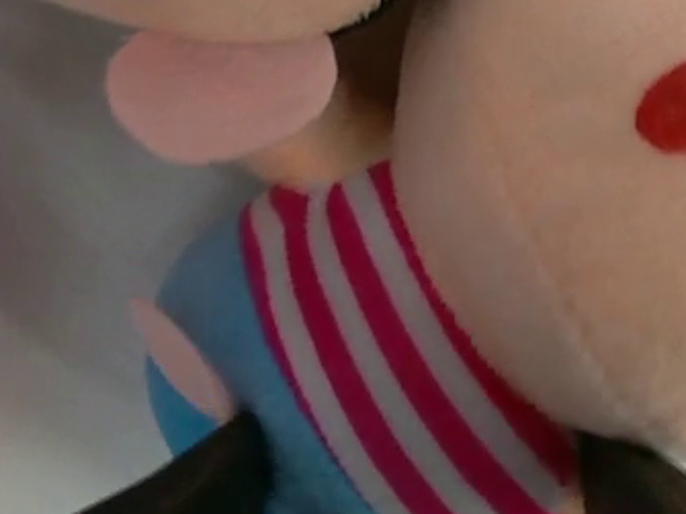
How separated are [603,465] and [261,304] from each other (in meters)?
0.063

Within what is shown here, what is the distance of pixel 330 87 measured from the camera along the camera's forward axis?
108mm

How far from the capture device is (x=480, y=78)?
108 mm

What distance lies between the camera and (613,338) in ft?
0.335

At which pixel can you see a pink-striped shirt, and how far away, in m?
[410,361], 0.129 m

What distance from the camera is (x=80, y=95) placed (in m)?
0.174

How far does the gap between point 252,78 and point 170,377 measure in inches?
2.64

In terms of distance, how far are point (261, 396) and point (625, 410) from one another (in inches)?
2.52

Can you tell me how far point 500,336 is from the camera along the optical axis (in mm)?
116

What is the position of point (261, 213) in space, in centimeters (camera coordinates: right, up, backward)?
(-1.4, 0.7, -14.5)

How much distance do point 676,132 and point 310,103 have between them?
0.152ft

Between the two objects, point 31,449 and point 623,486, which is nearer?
point 623,486

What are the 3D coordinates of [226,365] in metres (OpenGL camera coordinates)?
(-0.021, -0.020, -0.145)

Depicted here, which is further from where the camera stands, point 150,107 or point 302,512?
point 302,512

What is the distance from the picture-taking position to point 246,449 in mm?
132

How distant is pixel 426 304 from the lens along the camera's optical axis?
127 millimetres

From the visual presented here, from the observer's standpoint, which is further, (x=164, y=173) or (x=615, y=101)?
(x=164, y=173)

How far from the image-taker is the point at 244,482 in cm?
13.0
